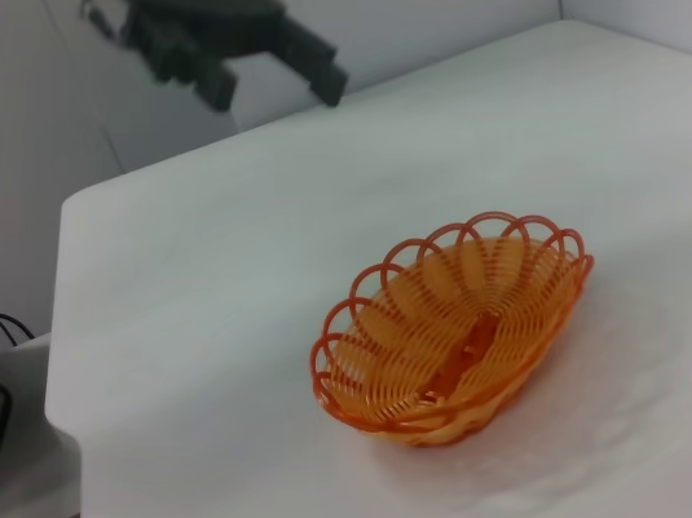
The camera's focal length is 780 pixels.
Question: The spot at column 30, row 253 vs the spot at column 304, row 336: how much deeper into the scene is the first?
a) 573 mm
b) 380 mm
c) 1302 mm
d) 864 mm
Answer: d)

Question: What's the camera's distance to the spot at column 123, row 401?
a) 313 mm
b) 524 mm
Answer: b)

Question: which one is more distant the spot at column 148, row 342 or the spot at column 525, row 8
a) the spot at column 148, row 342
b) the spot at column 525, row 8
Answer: b)

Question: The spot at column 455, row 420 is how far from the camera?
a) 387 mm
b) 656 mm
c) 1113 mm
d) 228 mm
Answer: a)

